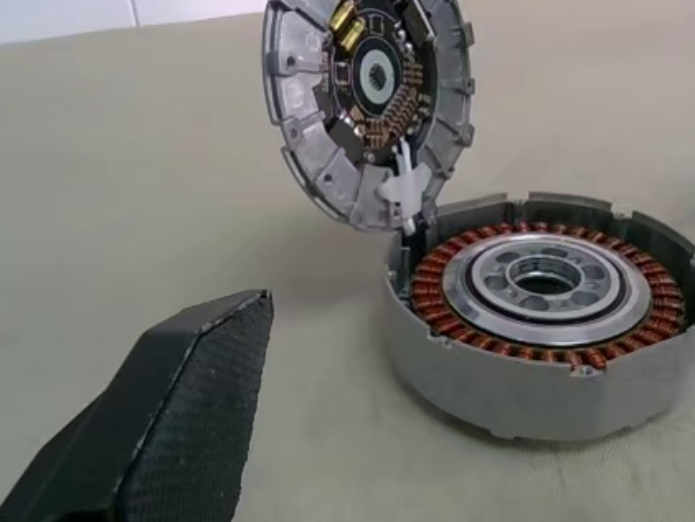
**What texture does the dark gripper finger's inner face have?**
It has a fine, ribbed or mesh-like texture.

**What's the range from the camera to the point at (202,438) (centimeters)? Return JSON.**
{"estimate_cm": 7.6}

**Range to the point at (317,23) (centimeters)? Return JSON.**
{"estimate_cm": 15.6}

**Distance from the spot at (553,308) to the point at (317,23) (centimeters)? Return JSON.**
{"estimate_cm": 8.9}

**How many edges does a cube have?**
A cube has twelve edges.

**Of the spot at (553,308) and the point at (147,22), which sits deeper in the scene? Return JSON.**
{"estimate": "point at (147,22)"}

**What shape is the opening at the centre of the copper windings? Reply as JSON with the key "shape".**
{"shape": "circle"}

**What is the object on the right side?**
It is an opened electric motor with a grey casing.

